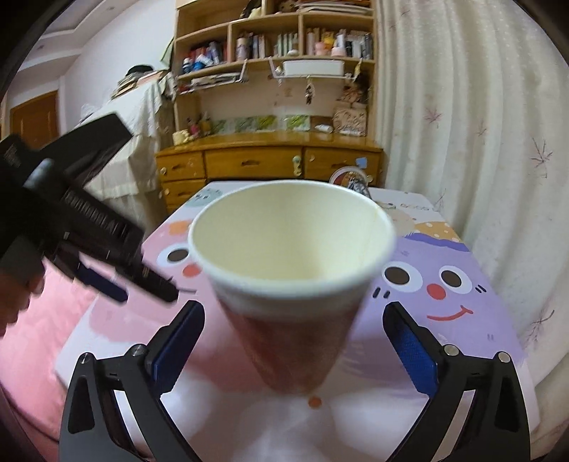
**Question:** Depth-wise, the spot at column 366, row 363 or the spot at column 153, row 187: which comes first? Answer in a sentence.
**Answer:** Looking at the spot at column 366, row 363 and the spot at column 153, row 187, the camera sits closer to the spot at column 366, row 363.

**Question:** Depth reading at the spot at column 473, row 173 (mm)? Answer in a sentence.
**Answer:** The spot at column 473, row 173 sits 369 mm from the camera.

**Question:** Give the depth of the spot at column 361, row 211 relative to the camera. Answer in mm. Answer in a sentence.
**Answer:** The camera depth at the spot at column 361, row 211 is 116 mm.

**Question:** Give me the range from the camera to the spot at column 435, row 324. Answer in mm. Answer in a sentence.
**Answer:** The spot at column 435, row 324 sits 222 mm from the camera.

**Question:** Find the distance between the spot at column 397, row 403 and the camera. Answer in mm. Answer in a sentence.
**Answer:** In this image, the depth of the spot at column 397, row 403 is roughly 151 mm.

